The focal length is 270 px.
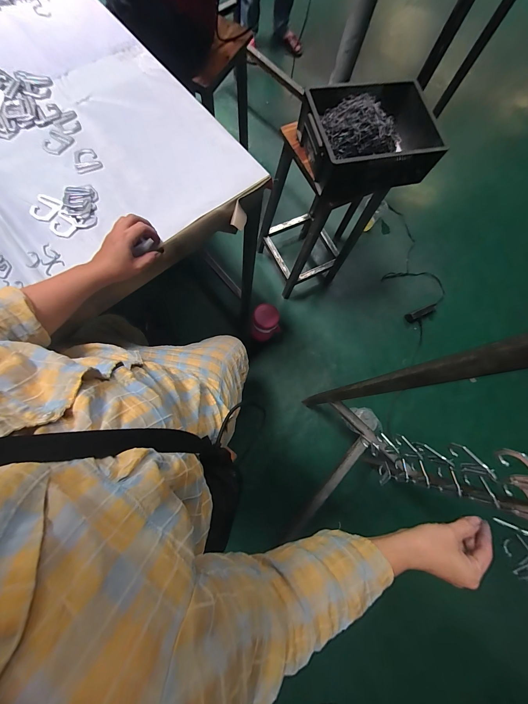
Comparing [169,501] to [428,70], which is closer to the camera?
[169,501]

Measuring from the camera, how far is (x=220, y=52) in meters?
0.867

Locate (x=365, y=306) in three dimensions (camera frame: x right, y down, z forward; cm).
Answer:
(53.4, -24.1, 142.3)

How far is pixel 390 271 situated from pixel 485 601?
5.232ft

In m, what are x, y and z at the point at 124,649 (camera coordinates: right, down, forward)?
(-0.062, 0.132, 0.121)

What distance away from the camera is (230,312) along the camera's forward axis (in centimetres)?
128.8

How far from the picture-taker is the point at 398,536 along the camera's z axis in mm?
356

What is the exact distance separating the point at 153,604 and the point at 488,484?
1.401 feet

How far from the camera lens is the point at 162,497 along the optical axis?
19.4cm

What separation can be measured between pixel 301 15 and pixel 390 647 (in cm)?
343.2

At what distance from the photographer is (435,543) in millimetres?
336

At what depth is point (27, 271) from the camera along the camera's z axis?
47.2 cm

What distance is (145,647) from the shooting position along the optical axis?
125mm

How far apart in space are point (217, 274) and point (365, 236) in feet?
2.923

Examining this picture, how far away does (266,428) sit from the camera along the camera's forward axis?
3.953 ft

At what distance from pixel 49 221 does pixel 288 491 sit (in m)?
1.133

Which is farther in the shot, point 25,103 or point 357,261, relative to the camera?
point 357,261

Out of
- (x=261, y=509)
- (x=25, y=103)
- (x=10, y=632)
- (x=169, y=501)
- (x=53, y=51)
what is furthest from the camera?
(x=261, y=509)

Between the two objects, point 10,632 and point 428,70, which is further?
point 428,70

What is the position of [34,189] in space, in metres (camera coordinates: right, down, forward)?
(-0.431, -0.304, 0.509)

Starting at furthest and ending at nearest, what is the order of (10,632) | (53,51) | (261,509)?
(261,509) > (53,51) > (10,632)

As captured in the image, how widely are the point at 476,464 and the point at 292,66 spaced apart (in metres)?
2.480

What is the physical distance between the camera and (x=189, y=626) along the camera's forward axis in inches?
5.73
